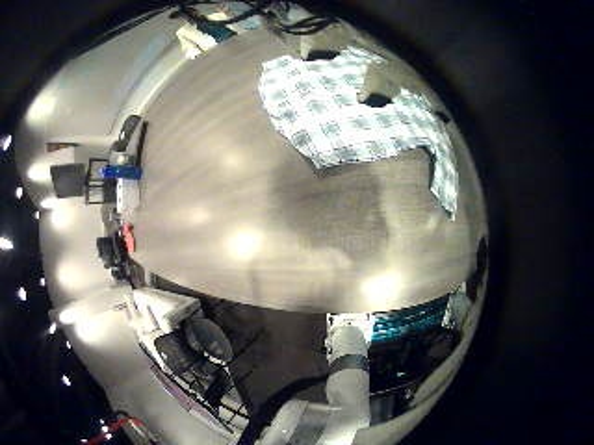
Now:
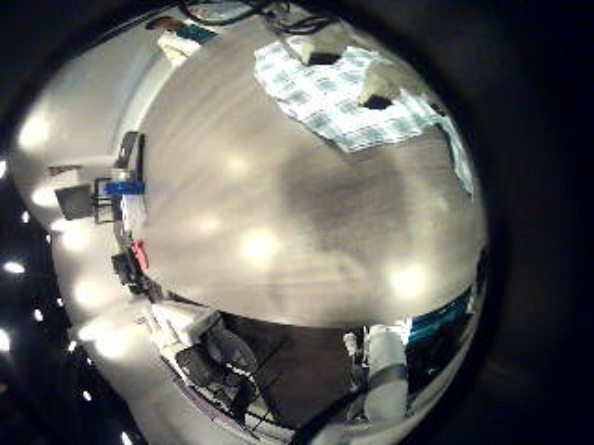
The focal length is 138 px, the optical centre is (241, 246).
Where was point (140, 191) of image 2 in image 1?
[136, 177]
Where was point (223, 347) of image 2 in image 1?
[201, 335]
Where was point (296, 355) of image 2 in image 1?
[272, 349]
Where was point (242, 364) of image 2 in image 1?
[218, 352]
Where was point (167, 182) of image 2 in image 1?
[166, 170]
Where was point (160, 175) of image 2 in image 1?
[159, 161]
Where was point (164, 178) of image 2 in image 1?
[162, 165]
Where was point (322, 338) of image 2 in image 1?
[297, 332]
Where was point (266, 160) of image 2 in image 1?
[260, 163]
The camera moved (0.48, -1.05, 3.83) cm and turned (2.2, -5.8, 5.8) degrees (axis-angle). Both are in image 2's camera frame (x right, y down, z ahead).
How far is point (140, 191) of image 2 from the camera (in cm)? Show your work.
Same point in image 1: (136, 177)
Lens distortion: too large to triangulate
Depth by eye: about 62.0 cm
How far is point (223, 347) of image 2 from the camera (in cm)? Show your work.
Same point in image 1: (201, 335)
Lens distortion: too large to triangulate
Depth by eye: about 107.3 cm
